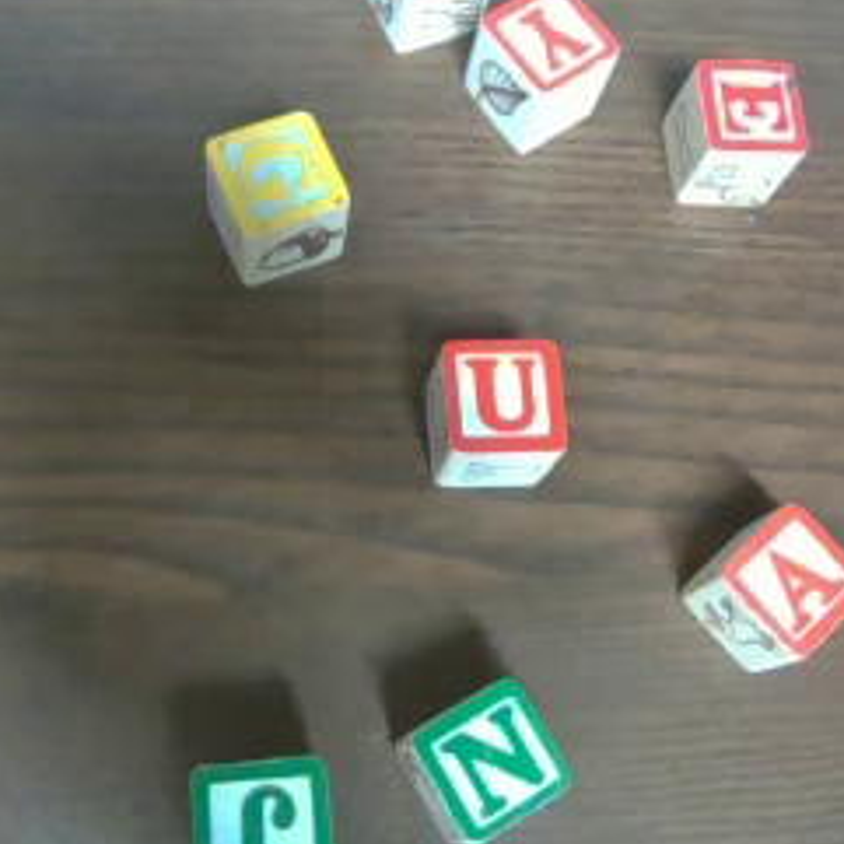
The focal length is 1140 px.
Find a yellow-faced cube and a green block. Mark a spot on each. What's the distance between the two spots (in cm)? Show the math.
Yellow-faced cube: at (278, 190), depth ~ 29.5 cm
Green block: at (260, 796), depth ~ 25.3 cm
Offset across the image ~ 14.6 cm
Depth offset = 29.5 - 25.3 = 4.2 cm
Total distance = sqrt(offset across the image**2 + depth offset**2) = sqrt(14.6**2 + 4.2**2) = 15.2 cm
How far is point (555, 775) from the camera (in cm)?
26.3
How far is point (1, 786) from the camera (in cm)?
27.5
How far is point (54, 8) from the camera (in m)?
0.335
